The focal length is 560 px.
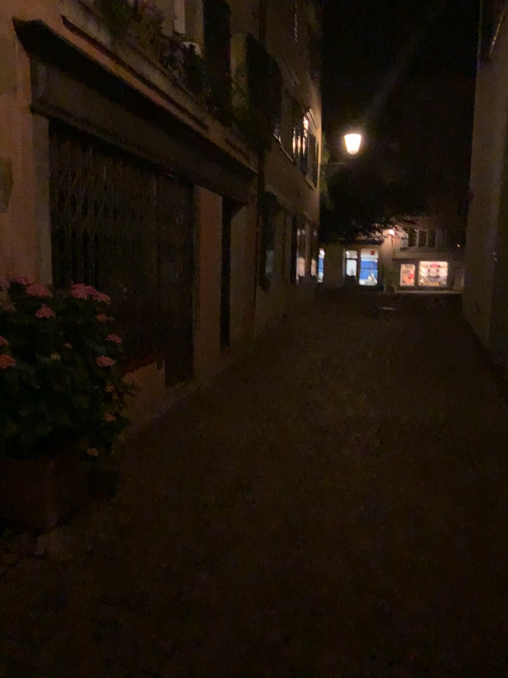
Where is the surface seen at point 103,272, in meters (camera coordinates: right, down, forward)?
(-1.14, -0.45, 4.30)

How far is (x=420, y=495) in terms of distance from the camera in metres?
3.48

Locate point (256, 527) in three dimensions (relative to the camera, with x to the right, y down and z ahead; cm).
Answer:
(2, 108, 313)

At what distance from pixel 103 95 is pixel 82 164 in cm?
51

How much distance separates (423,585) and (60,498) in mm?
1894

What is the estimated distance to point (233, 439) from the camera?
177 inches

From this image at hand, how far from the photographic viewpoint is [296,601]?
2.47m

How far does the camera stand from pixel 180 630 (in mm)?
2285

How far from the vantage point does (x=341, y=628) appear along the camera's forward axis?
2.29 m

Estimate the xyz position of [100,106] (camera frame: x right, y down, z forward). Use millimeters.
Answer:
(-1074, -1588, 3977)

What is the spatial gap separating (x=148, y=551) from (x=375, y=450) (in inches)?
80.8

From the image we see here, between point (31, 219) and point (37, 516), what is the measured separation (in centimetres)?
167

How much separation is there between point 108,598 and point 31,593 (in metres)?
0.34

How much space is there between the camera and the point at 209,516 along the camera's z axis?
3234 mm

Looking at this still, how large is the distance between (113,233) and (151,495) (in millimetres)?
2092

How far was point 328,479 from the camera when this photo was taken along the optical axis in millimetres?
3770

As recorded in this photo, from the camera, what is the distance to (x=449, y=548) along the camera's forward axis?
285 cm

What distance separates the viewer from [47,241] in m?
3.48
